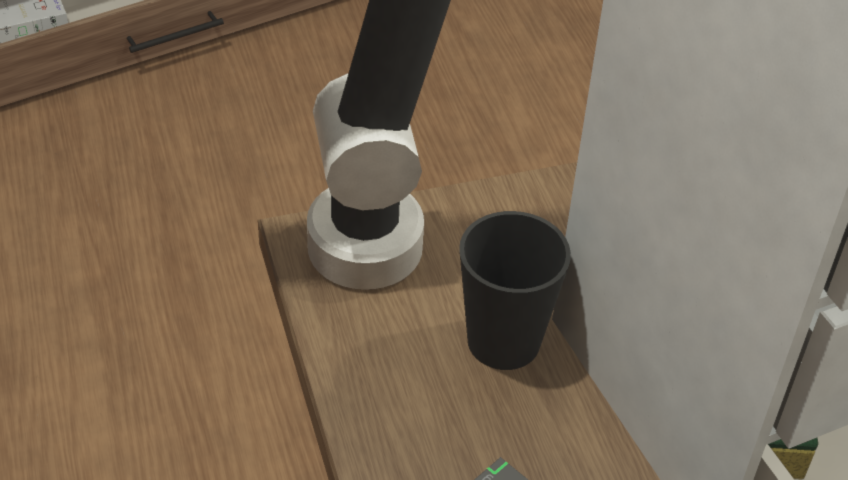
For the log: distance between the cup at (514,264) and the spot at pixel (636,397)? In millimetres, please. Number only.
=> 123
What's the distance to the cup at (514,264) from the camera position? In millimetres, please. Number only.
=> 936
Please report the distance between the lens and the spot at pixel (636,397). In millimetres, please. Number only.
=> 879
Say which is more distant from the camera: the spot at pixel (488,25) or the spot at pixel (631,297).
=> spot at pixel (488,25)
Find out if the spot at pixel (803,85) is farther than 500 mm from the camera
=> yes
